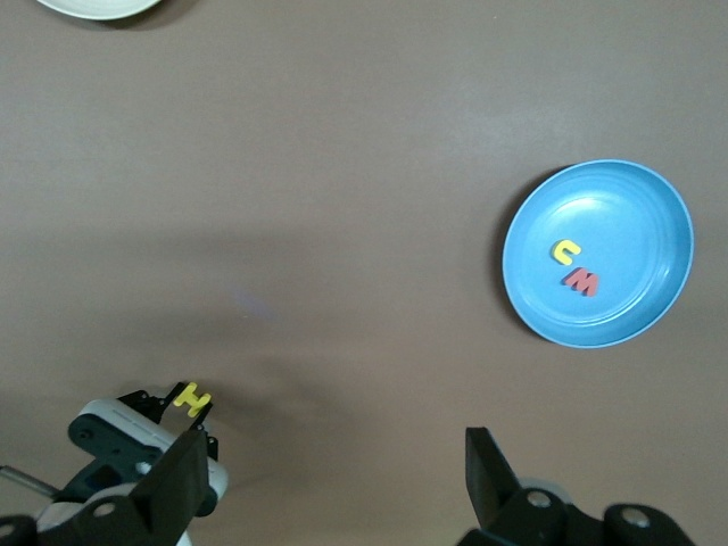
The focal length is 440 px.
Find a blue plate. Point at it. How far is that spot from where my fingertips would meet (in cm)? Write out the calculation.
Where the fingertips would meet: pixel (337, 435), depth ≈ 16.4 cm
Blue plate: pixel (595, 295), depth ≈ 47.5 cm
Ahead = object depth - fingertip depth = 47.5 - 16.4 = 31.1 cm
Right of the fingertips ≈ 25.9 cm
Down from the fingertips ≈ -3.8 cm
Distance = √(ahead² + right² + down²) = √(31.1² + 25.9² + (-3.8)²) = 40.7 cm
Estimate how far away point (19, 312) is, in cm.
47.9
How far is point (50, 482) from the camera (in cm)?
52.2
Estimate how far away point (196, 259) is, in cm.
46.9
